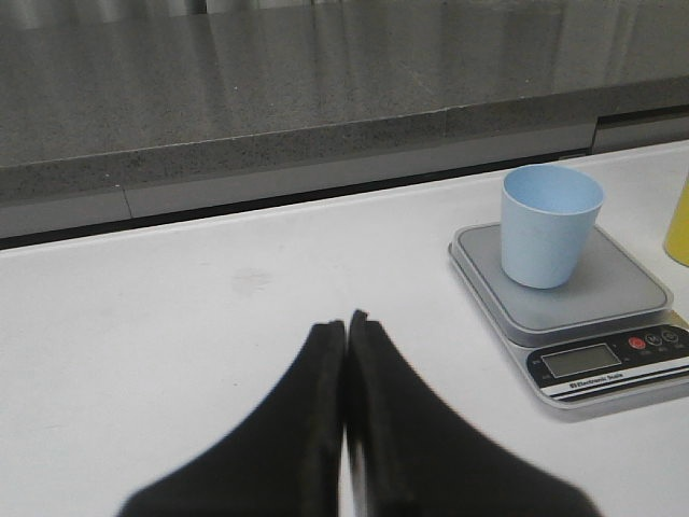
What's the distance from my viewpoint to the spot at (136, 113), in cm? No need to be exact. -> 64
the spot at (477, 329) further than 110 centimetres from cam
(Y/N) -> N
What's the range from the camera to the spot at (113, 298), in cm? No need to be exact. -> 51
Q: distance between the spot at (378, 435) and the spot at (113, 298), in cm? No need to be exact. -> 49
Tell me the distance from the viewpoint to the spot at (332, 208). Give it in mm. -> 629
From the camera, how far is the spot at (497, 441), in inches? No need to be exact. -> 15
